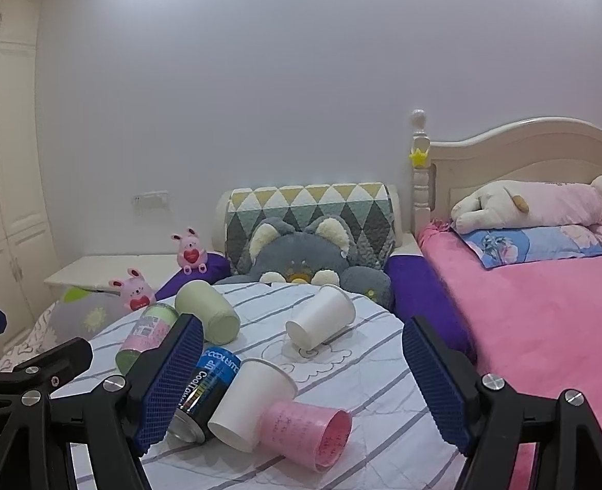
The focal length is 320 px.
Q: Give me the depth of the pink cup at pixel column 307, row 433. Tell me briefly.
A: Around 24.1 cm.
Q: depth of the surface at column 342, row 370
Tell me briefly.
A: Approximately 38.9 cm.
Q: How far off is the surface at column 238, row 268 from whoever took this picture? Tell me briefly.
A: 123.0 cm from the camera.
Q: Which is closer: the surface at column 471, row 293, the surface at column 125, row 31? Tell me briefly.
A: Going with the surface at column 471, row 293.
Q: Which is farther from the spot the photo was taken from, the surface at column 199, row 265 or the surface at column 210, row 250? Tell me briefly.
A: The surface at column 210, row 250 is deeper.
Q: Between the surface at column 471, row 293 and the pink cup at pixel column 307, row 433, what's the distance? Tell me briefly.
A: approx 73.3 cm
